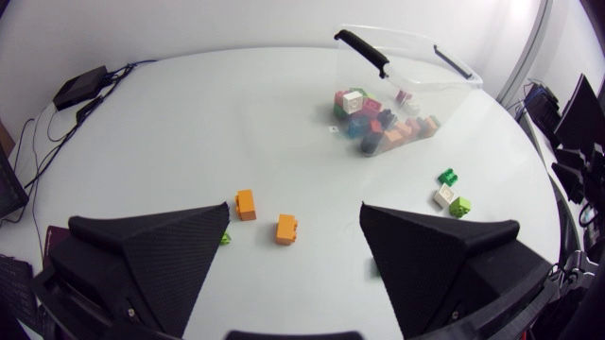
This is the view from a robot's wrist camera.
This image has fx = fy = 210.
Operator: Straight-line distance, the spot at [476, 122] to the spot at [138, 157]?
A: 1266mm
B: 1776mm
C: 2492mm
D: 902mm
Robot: D
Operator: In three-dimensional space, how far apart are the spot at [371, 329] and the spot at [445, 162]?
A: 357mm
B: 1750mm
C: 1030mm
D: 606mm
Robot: A
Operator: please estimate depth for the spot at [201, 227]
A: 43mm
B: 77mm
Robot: B
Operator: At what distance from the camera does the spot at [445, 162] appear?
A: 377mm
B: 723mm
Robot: A
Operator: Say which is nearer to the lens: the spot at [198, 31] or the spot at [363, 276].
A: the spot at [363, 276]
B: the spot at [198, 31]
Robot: A
